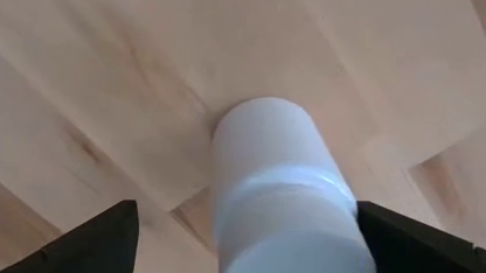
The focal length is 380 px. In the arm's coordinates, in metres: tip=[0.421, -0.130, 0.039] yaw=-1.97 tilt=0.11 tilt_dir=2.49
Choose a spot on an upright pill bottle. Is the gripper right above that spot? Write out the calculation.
Upright pill bottle: at (285, 219)
Spot straight below the gripper: (250, 215)
Offset right in the picture ~ 0.005 m
Offset up in the picture ~ 0.016 m
Picture right, in the arm's axes = (cos(yaw), sin(yaw)) = (cos(-1.97), sin(-1.97)) = (-0.389, -0.921)
Picture up, in the arm's axes = (-sin(yaw), cos(yaw)) = (0.921, -0.389)
Move = offset right * picture right + offset up * picture up = 0.005 * (-0.389, -0.921) + 0.016 * (0.921, -0.389) = (0.013, -0.011) m
Goal = tip + move = (0.421, -0.130) + (0.013, -0.011) = (0.434, -0.141) m
Length of the move = sqrt(0.013**2 + (-0.011)**2) = 0.017 m
Lined up (within 0.02 m)? 0.017 < 0.02, so yes
